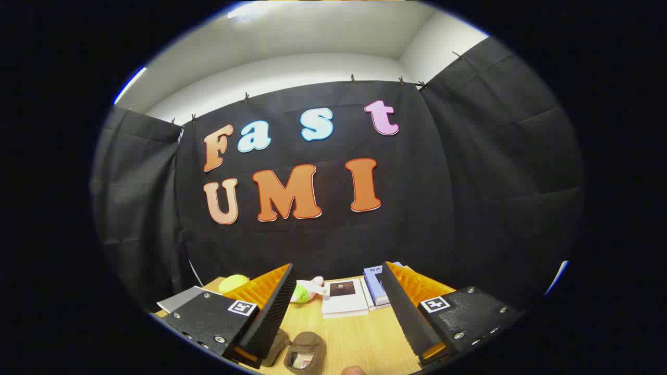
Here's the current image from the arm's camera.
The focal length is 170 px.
The estimated depth of point (410,280) from the camera is 10 centimeters.
The front-to-back separation from point (404,275) back to the white booklet @ (343,297) is 40 centimeters.
Of the two, point (361,320) and point (444,253), the farther is point (444,253).
Seen from the camera, of point (317,278) and point (283,187) the further one is point (283,187).
Point (208,282) lies at roughly 81 centimeters from the camera.
The straight-line distance between point (404,275) and the white booklet @ (343,297) is 54 centimeters.
